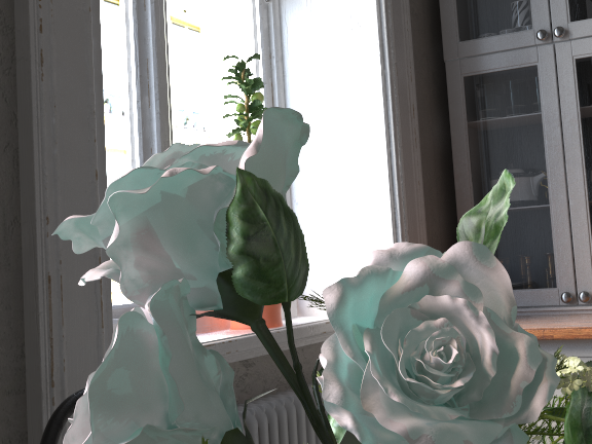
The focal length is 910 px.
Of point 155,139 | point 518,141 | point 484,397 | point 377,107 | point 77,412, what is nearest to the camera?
point 484,397

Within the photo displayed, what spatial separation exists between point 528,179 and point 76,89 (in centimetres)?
192

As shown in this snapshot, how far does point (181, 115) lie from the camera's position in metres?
8.63

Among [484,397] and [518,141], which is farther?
[518,141]

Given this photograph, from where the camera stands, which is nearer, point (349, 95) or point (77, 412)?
point (77, 412)

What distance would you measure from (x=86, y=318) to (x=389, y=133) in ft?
5.01

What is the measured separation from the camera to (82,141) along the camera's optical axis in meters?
1.66

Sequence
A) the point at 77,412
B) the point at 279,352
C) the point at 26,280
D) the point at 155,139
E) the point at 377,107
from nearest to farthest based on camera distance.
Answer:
the point at 77,412 → the point at 279,352 → the point at 26,280 → the point at 155,139 → the point at 377,107

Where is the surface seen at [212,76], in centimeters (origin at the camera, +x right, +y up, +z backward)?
(-84, 146, -913)

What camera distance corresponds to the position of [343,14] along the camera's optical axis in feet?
9.84

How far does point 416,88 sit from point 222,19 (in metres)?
6.50

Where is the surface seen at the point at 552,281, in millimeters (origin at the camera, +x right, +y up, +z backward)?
(877, -202, -3101)

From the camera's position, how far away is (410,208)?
2982 mm

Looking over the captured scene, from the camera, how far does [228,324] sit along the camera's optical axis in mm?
2722

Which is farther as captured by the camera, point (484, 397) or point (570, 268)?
point (570, 268)

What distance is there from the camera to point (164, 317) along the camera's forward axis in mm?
309

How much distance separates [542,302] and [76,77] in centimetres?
198

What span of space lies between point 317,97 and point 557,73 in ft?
3.30

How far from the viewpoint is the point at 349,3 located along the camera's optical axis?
9.80 feet

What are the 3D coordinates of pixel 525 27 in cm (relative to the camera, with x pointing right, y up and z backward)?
(81, 69, -315)

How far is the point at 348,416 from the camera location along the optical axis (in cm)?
23

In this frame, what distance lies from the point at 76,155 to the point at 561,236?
1.94 m

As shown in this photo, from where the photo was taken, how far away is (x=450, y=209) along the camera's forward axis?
11.1ft
